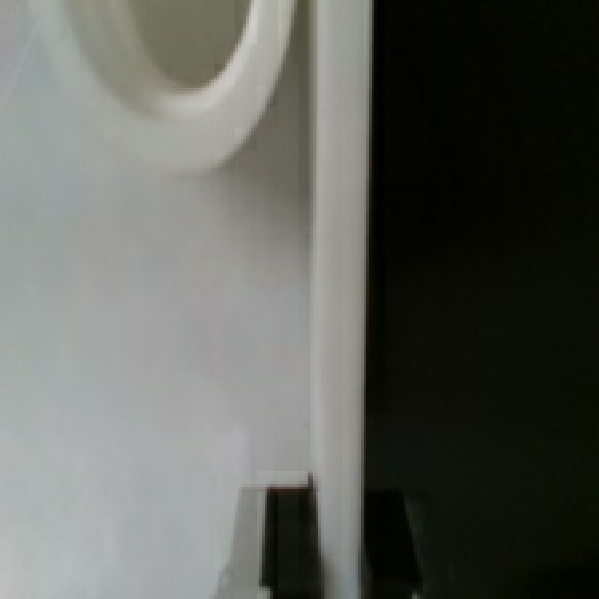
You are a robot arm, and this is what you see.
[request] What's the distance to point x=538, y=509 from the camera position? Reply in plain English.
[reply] From the lens, point x=538, y=509 is about 11.1 centimetres away.
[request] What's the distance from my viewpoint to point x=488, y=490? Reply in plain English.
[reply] Point x=488, y=490 is at a depth of 10.9 centimetres.
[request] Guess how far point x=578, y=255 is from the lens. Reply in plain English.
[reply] The camera is separated from point x=578, y=255 by 9.9 centimetres.
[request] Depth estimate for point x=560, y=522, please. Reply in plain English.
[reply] The z-distance from the camera to point x=560, y=522 is 11.2 centimetres.
